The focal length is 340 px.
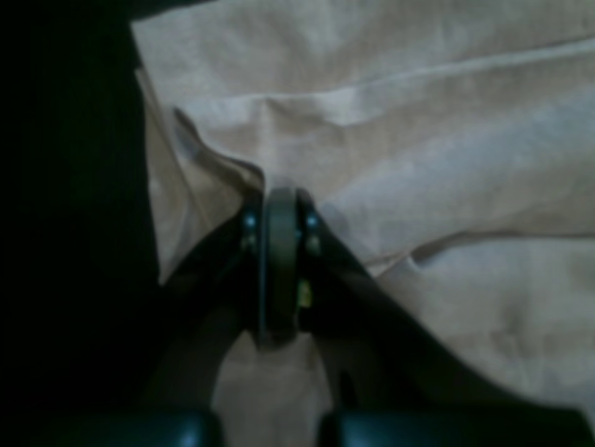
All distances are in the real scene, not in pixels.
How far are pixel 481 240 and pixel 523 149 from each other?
3.3 centimetres

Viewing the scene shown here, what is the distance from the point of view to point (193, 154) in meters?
0.12

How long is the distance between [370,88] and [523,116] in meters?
0.05

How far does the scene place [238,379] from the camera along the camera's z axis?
0.14m

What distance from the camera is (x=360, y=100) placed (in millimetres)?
115

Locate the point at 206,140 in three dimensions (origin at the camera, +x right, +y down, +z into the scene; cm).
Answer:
(-3.1, -2.8, 11.2)

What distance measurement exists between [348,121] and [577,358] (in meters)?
0.12

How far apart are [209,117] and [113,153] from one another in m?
0.04

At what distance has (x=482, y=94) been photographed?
117 mm

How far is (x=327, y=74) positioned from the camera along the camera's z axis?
11.6 cm

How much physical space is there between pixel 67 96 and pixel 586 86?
0.594ft

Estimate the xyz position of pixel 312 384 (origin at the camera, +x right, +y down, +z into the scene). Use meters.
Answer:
(0.006, 0.065, 0.136)

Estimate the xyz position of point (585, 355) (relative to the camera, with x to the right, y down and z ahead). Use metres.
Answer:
(0.106, 0.049, 0.130)

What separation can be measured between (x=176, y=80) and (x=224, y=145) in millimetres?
30

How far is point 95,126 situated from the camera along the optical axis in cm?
12.2

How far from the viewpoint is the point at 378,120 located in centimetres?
11.7

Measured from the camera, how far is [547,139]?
0.12 meters

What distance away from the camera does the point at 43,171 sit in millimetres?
126
